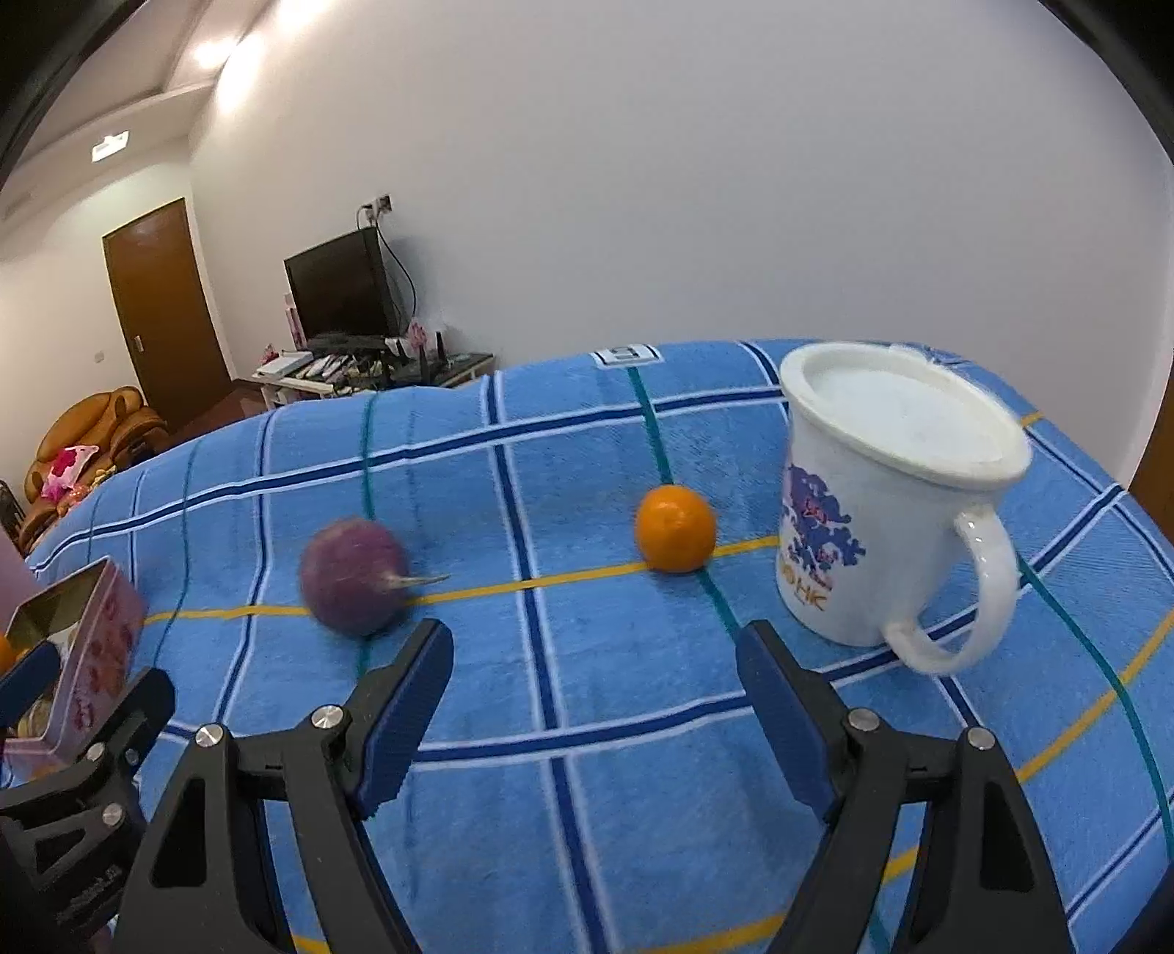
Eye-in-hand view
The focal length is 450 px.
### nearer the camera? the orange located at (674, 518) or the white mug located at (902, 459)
It looks like the white mug is nearer.

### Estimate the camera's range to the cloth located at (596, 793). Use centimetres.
Depth: 12.5 cm.

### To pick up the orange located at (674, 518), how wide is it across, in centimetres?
Approximately 3.6 cm.

